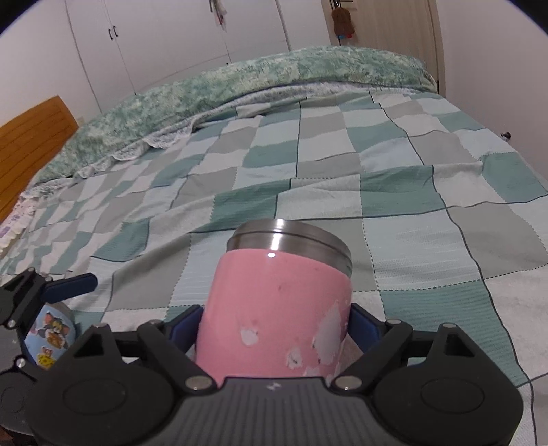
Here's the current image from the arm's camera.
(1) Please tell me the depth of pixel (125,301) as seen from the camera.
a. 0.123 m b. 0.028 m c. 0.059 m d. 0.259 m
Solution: d.
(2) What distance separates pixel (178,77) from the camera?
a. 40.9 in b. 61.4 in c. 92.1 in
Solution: b.
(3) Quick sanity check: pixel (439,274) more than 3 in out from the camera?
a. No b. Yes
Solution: b.
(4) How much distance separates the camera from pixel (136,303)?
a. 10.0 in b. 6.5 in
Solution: a.
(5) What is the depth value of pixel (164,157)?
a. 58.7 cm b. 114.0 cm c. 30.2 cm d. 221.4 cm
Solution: a.
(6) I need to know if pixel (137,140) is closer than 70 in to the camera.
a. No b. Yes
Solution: b.
